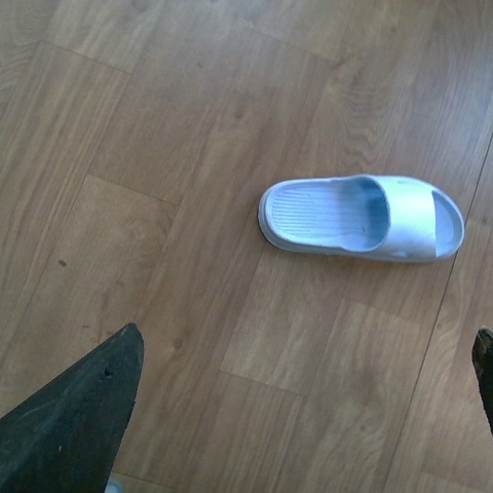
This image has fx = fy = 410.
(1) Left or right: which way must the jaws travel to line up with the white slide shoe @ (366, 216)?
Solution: right
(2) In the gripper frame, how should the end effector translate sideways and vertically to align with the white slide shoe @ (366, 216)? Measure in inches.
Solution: 4.1 inches right, 5.2 inches down
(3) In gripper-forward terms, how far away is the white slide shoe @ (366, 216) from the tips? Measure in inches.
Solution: 14.1 inches
